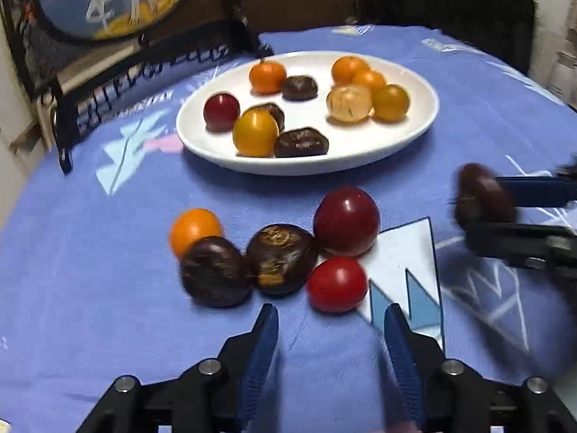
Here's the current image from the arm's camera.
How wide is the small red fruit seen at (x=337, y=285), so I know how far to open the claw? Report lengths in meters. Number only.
0.031
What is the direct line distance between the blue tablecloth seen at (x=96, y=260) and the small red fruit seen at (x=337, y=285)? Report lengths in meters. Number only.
0.196
